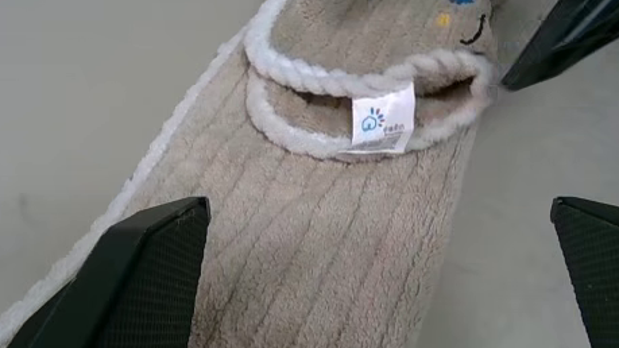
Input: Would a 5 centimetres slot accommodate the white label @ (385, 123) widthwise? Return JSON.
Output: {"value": true}
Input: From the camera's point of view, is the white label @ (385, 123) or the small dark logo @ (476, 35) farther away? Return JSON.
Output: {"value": "small dark logo"}
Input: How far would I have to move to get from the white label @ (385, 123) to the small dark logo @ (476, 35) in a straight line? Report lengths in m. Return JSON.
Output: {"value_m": 0.073}
